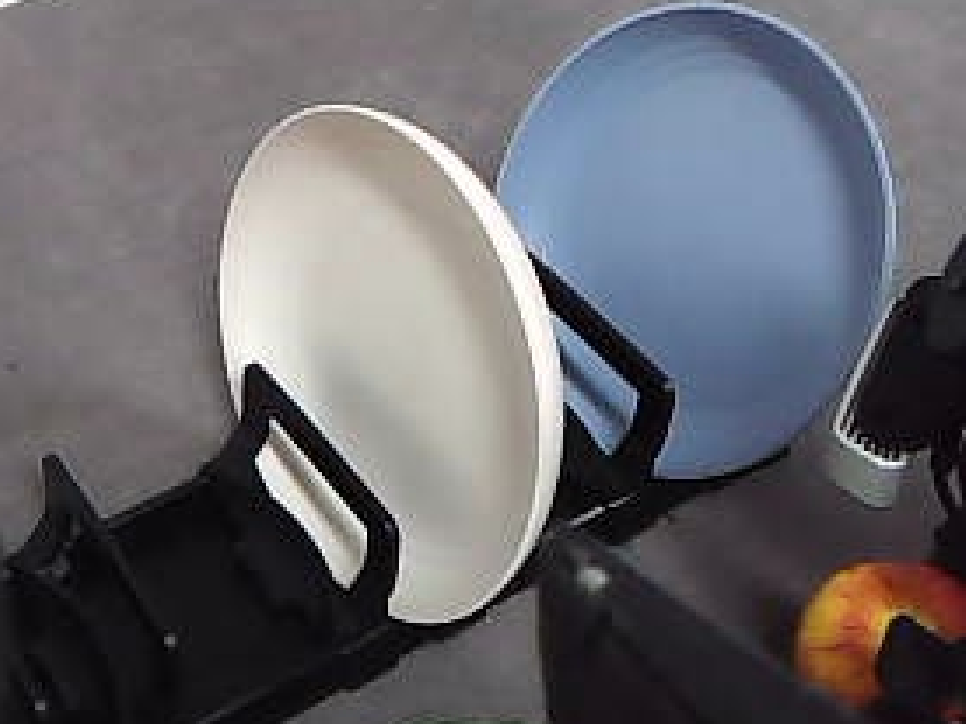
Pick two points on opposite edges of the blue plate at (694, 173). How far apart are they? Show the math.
Actual size ~ 17.9 cm
Edge pixels: (611, 28), (826, 396)
Size in pixels = sqrt((826 - 611)**2 + (396 - 28)**2) = 426 px
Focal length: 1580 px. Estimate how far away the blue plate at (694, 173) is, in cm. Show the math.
Distance from the camera = focal length * actual size / size in pixels = 1580 * 17.9 / 426 = 66.4 cm
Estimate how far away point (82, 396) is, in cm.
74.0
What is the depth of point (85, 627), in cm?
61.4
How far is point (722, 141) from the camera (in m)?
0.662
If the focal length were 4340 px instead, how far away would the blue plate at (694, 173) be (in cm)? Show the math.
Distance from the camera = focal length * actual size / size in pixels = 4340 * 17.9 / 426 = 182.4 cm
